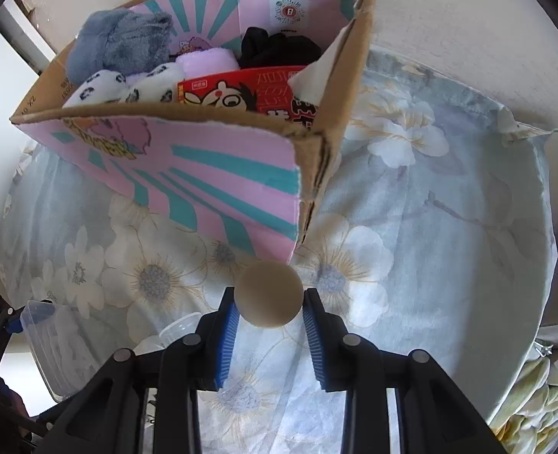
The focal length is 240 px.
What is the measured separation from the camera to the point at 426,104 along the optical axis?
0.165 m

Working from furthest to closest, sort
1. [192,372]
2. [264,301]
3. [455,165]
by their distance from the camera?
[455,165] → [264,301] → [192,372]

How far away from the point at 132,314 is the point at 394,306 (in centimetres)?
18.3

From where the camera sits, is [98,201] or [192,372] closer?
[192,372]

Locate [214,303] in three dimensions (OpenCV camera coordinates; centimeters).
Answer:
(-4.1, 4.9, 13.9)

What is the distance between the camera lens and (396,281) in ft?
0.455

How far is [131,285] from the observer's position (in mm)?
143

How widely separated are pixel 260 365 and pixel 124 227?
0.139 metres

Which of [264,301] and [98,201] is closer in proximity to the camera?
[264,301]

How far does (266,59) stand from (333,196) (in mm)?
111

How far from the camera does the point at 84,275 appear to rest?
0.468 ft

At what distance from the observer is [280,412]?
12.3 centimetres

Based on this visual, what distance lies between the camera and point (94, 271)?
0.144 meters

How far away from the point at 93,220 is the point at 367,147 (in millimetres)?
231

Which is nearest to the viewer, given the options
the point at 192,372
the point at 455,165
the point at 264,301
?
the point at 192,372

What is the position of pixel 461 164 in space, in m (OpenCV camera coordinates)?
(0.160, -0.055, 0.154)

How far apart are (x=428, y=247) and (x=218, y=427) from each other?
7.76 inches

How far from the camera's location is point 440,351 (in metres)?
0.125

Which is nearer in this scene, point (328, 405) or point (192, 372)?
point (192, 372)

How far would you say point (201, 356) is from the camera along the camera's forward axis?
6.7 centimetres

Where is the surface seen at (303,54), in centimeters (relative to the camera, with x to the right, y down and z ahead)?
(1.9, -12.3, 13.4)

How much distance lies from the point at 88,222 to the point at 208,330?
0.163 meters

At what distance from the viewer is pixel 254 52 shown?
14.2 cm
